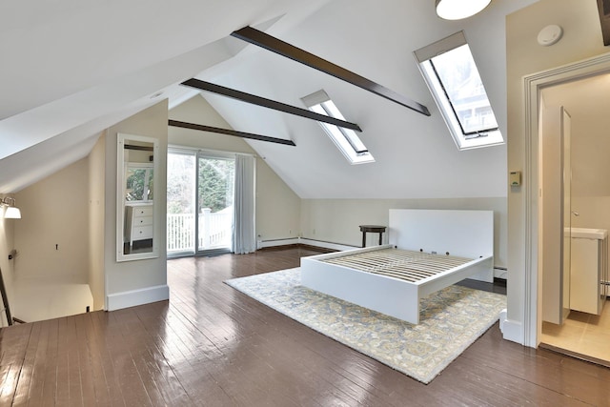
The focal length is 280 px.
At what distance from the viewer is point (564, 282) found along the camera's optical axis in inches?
107

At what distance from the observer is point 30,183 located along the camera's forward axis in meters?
4.42

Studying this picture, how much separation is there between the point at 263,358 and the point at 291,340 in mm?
352

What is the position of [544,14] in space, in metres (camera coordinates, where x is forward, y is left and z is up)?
(2.17, -1.84, 1.45)

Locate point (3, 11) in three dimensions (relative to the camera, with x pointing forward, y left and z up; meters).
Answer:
(0.61, 0.65, 0.41)

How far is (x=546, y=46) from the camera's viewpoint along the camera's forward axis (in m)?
2.19

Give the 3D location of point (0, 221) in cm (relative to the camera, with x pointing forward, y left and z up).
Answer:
(364, 393, -23)

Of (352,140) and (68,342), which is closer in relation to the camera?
(68,342)

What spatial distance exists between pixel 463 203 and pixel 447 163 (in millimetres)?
879

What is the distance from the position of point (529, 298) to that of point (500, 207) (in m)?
2.42

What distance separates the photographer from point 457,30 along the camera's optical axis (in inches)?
109

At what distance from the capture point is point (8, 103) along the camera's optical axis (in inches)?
45.5

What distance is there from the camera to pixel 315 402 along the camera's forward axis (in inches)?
66.4

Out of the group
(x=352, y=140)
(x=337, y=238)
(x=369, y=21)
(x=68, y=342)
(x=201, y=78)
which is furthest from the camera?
(x=337, y=238)

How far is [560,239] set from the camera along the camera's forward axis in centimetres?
248

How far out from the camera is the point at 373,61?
3.49 metres

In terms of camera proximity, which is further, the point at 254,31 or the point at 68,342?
the point at 68,342

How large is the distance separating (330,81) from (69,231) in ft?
16.9

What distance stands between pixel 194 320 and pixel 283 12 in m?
2.95

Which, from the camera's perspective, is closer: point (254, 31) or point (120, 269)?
point (254, 31)

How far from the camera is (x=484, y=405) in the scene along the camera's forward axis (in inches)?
64.9

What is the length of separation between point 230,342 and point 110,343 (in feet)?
3.35

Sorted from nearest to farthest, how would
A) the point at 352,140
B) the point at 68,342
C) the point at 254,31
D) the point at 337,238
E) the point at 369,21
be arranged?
the point at 254,31
the point at 68,342
the point at 369,21
the point at 352,140
the point at 337,238
